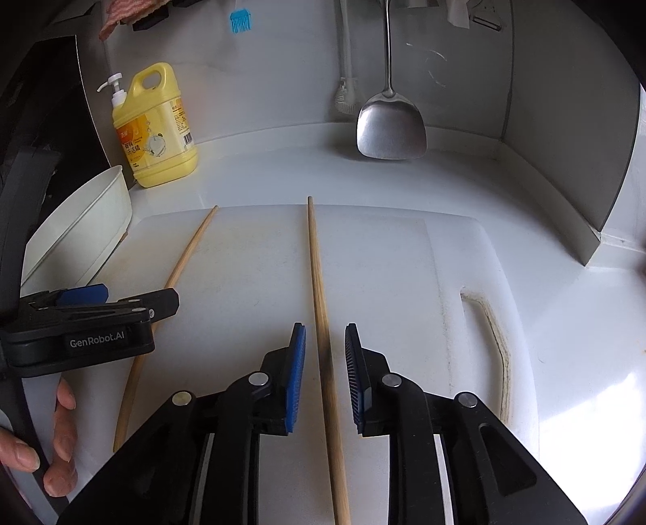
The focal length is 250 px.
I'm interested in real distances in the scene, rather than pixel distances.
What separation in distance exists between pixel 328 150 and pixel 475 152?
256mm

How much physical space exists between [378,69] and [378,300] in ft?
1.143

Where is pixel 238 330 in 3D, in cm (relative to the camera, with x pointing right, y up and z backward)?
(-5.2, -3.3, -14.1)

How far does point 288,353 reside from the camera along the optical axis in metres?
0.093

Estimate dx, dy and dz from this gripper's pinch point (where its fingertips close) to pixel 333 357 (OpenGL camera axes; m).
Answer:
(0.004, -0.007, 0.002)

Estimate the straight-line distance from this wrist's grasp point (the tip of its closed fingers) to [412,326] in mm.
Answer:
50

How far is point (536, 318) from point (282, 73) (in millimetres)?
444

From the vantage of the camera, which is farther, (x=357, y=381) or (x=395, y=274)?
(x=395, y=274)

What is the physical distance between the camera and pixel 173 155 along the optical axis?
1.059ft

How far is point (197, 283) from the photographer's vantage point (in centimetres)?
16.9

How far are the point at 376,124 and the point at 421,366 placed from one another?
0.951 feet

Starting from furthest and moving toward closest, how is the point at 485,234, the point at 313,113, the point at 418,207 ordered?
the point at 313,113
the point at 418,207
the point at 485,234

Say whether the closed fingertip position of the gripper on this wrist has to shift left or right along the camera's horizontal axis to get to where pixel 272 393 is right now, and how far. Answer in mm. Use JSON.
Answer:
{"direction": "left", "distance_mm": 18}

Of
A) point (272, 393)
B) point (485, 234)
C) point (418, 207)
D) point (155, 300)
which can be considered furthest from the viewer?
point (418, 207)

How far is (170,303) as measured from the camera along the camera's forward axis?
0.464 feet

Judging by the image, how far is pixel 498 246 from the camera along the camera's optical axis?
0.185m

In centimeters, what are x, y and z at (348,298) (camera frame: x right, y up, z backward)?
(1.4, -1.4, -15.2)

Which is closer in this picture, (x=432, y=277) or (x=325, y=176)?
(x=432, y=277)

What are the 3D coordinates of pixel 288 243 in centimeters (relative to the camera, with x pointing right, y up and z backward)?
(-2.8, 2.5, -19.0)

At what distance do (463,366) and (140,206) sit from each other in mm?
456

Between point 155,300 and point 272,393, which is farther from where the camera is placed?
point 155,300

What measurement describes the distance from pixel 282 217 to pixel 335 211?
0.048 metres

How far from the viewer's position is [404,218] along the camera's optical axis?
202mm

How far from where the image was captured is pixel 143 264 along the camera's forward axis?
0.195 meters

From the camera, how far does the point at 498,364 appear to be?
115 mm

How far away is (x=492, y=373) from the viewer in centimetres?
11.2

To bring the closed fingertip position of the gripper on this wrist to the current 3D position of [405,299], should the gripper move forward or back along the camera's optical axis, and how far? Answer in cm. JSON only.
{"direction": "forward", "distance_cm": 1.9}
